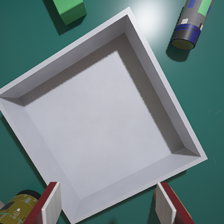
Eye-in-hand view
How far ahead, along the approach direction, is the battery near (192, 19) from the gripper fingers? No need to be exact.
12 cm

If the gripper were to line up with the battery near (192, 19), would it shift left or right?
right

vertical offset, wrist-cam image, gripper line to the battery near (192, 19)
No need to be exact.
17 cm up

